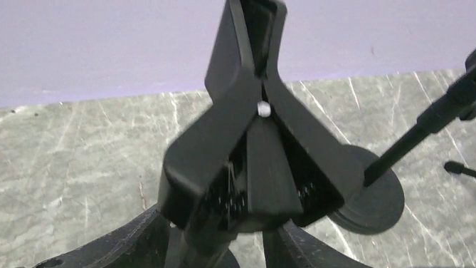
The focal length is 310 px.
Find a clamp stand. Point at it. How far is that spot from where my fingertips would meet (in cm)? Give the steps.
Where the fingertips would meet: at (215, 209), depth ≈ 14.9 cm
Clamp stand: at (259, 170), depth ≈ 7.3 cm
Ahead = object depth - fingertip depth = 7.3 - 14.9 = -7.6 cm
Right of the fingertips ≈ 1.3 cm
Down from the fingertips ≈ -1.8 cm
Total distance = √(ahead² + right² + down²) = √((-7.6)² + 1.3² + (-1.8)²) = 7.9 cm
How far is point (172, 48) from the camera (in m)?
0.338
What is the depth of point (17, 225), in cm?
26.0
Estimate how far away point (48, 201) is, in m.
0.277
